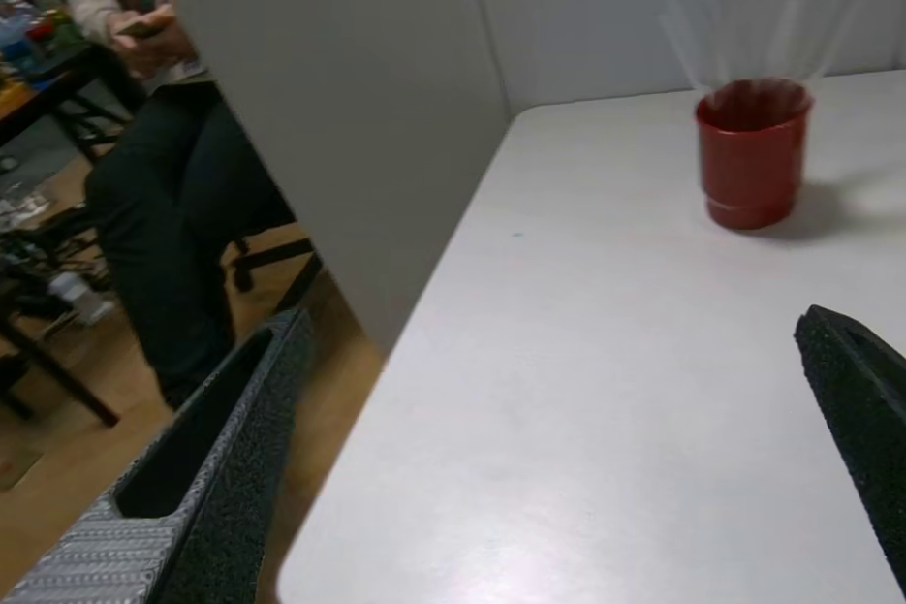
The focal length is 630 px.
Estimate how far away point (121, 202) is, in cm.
112.6
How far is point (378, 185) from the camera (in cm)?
94.1
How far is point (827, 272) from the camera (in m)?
0.442
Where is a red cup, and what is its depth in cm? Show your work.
Position in the image: (734, 146)
Edge pixels: (754, 80), (754, 228)
Size in the image = 228 - 80 = 148 px
Real size ≈ 11.1 cm
Distance = focal length × real size / size in the image = 630 × 11.1 / 148 = 47.2 cm
